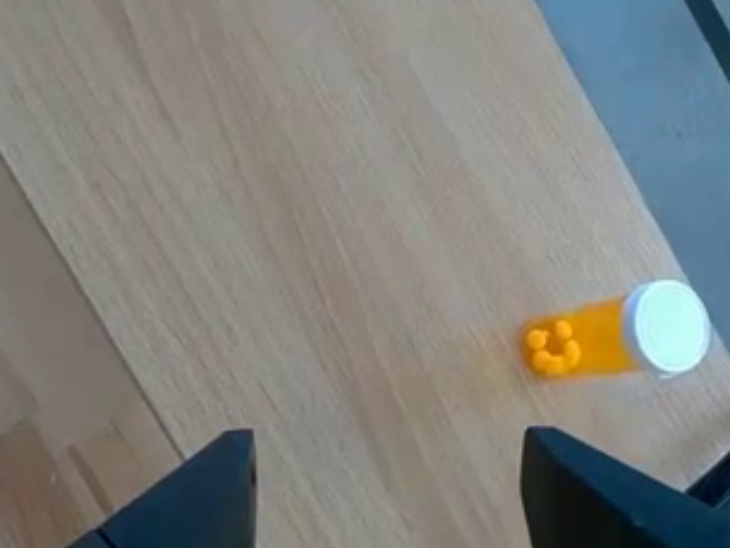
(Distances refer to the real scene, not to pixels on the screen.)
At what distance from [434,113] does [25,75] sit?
5.27 inches

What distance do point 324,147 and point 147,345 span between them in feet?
0.29

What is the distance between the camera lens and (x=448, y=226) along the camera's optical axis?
10.65 inches

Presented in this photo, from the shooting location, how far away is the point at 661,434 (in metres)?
0.29

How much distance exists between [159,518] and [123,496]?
0.30 m

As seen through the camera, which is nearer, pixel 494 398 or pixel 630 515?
pixel 630 515

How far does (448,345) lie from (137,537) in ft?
0.65

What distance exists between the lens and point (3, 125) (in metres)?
0.22

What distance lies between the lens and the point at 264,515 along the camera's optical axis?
22.8cm

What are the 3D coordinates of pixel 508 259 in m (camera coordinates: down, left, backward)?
(-0.005, -0.050, -0.276)

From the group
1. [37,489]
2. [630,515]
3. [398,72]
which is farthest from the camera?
[37,489]

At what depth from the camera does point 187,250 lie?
0.23 m

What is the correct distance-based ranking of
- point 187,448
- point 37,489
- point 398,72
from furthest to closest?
1. point 37,489
2. point 398,72
3. point 187,448

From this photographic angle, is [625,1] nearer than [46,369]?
No

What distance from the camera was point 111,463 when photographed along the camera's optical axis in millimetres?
351

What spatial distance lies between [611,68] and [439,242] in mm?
1506

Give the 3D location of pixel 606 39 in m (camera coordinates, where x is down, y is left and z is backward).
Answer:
(-0.480, -0.495, -1.648)

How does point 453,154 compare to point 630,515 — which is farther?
point 453,154

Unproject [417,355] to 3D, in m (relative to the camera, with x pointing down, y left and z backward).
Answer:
(0.027, -0.017, -0.257)

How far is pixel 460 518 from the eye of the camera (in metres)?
0.25

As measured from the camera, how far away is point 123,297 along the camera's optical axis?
0.23m

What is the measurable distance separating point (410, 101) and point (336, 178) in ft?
0.13

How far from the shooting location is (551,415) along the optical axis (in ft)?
0.89
